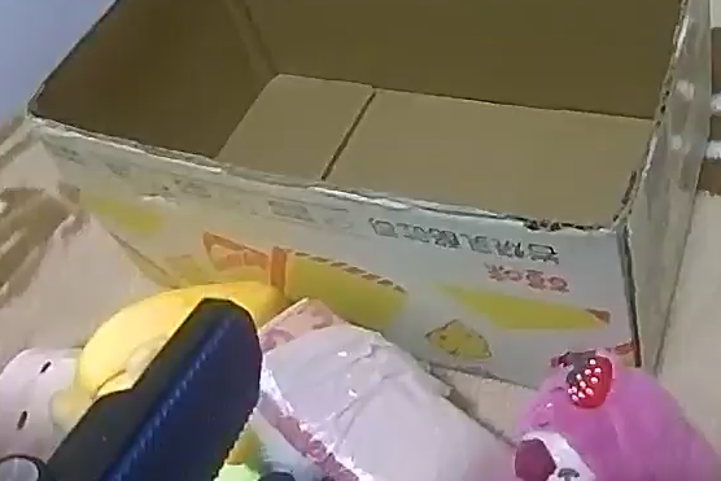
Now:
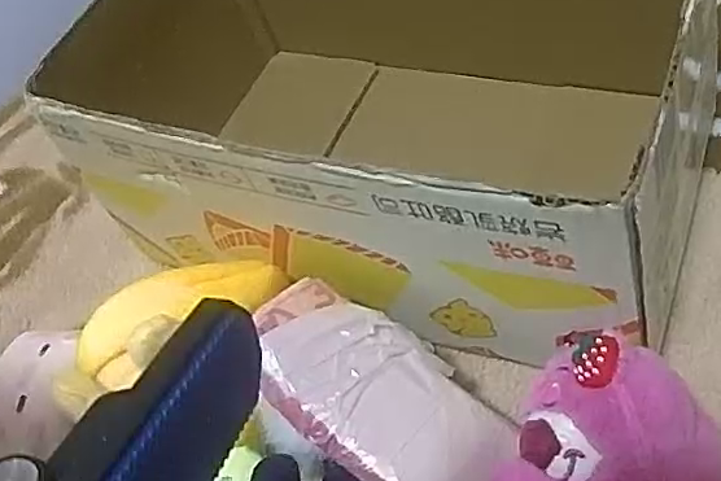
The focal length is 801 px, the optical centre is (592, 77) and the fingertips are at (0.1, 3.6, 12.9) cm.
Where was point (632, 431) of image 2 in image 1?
[624, 451]
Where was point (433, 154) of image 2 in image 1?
[430, 178]
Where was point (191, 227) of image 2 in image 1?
[189, 247]
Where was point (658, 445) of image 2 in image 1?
[649, 464]
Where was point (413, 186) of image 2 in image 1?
[409, 209]
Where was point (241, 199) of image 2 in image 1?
[240, 220]
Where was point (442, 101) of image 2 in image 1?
[439, 125]
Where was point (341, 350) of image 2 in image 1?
[339, 371]
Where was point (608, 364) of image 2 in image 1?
[602, 385]
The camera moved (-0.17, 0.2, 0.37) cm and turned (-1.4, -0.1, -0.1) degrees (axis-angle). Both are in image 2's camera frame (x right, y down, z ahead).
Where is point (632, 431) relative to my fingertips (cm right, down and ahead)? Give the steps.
Same point in image 1: (624, 451)
Lens distortion: too large to triangulate
Depth by eye ≈ 20.8 cm
Right of the camera ≈ 1.1 cm
Down from the camera ≈ 9.9 cm
From the fingertips = (right, down, depth) - fingertips = (1.1, 9.9, 20.8) - (0.1, 3.6, 12.9) = (1.0, 6.3, 7.9) cm
Between the fingers? no
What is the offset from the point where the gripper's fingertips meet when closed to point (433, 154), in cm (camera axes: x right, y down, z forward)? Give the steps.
Same point in image 1: (430, 178)
Lens distortion: small
Without the rotation = (430, 178) rotated by (1.4, 0.1, 0.1) degrees = (432, 158)
Disparity in y = 158 - 154 = 4 px, too small to triangulate
Depth by eye ≈ 36.2 cm
Right of the camera ≈ -7.3 cm
Down from the camera ≈ 3.6 cm
From the fingertips = (right, down, depth) - fingertips = (-7.3, 3.6, 36.2) - (0.1, 3.6, 12.9) = (-7.4, 0.0, 23.3) cm
Between the fingers? no
